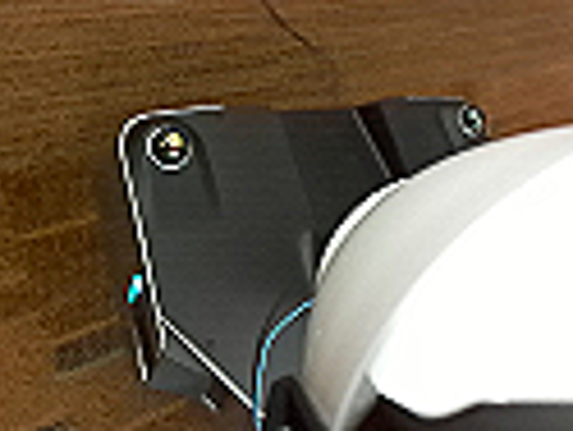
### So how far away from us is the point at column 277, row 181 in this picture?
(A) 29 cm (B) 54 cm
(B)

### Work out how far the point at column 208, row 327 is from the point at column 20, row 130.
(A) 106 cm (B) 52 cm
(B)

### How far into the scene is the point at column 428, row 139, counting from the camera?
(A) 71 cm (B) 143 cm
(A)

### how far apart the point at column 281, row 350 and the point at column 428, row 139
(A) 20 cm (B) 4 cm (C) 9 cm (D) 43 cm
(D)

